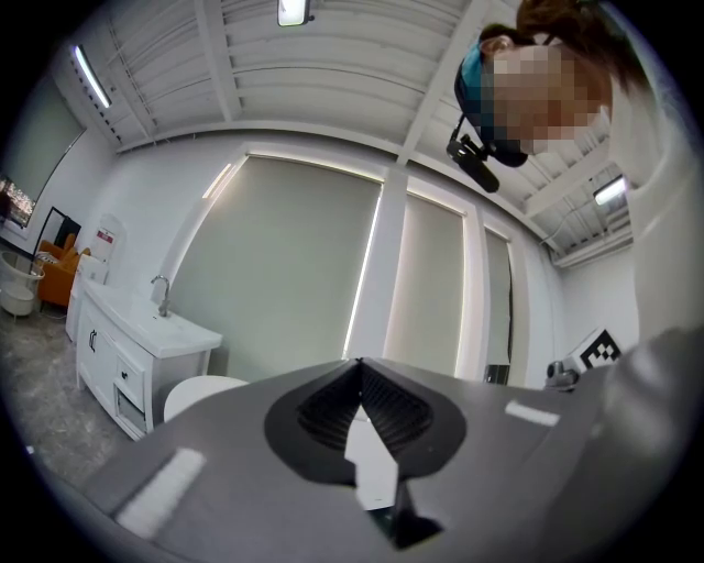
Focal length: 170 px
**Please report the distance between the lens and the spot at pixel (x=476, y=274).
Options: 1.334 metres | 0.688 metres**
1.334 metres

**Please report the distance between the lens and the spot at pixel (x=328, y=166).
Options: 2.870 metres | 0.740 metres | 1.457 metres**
1.457 metres

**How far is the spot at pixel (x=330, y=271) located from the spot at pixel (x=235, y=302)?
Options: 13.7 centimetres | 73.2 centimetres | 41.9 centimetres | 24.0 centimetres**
73.2 centimetres

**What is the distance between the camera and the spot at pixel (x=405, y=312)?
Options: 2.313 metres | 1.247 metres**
1.247 metres

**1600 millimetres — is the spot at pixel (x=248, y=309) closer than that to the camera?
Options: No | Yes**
Yes

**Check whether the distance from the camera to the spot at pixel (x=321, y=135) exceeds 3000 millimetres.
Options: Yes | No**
No

